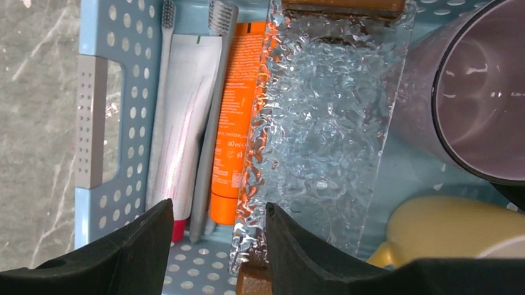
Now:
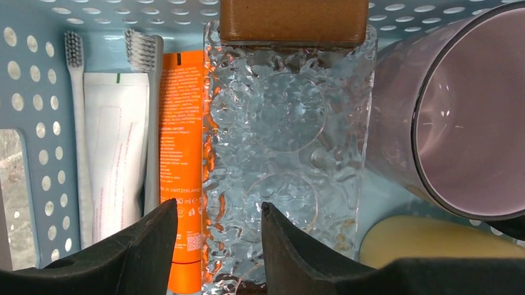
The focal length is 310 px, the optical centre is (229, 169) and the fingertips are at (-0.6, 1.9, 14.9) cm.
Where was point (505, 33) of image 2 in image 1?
out of view
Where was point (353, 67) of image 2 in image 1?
[391, 35]
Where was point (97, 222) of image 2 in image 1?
[164, 153]
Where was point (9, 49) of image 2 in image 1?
[127, 4]
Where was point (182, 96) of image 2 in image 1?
[247, 58]
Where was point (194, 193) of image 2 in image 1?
[244, 139]
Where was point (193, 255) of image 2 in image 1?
[234, 192]
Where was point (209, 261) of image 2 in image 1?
[246, 200]
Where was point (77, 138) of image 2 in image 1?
[159, 85]
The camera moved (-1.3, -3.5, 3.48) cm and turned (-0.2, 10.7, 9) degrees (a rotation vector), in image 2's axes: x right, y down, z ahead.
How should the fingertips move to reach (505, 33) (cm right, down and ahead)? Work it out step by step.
In image 1: out of view, so can't triangulate
Estimated depth: about 13.1 cm
Right of the camera = (x - centre x) * depth / focal length = (505 - 229) * 13.1 / 310 = 11.7 cm
Down from the camera = (y - centre y) * depth / focal length = (33 - 169) * 13.1 / 310 = -5.7 cm
From the fingertips = (right, down, depth) - fingertips = (11.7, -5.7, 13.1) - (-0.6, 1.9, 14.9) = (12.3, -7.6, -1.8) cm
Between the fingers? no
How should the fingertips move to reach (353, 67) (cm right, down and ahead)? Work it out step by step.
In image 1: (391, 35)
Lens distortion: small
Corrected for the turn = (391, 35) rotated by (0.2, -10.7, -9) degrees = (303, 25)
Parallax in x = 303 - 353 = -50 px
Pixels from centre = 303 - 229 = 74 px
Depth = (focal length * move right - pixels from centre * move ahead) / parallax = (310 * (-1.3) - 74 * 3.48) / (-50) = (-403 - 257.52) / (-50) = -660.52 / (-50) = 13.2 cm
Right of the camera = (x - centre x) * depth / focal length = (353 - 229) * 13.2 / 310 = 5.3 cm
Down from the camera = (y - centre y) * depth / focal length = (67 - 169) * 13.2 / 310 = -4.3 cm
From the fingertips = (right, down, depth) - fingertips = (5.3, -4.3, 13.2) - (-0.6, 1.9, 14.9) = (5.9, -6.2, -1.7) cm
Between the fingers? no
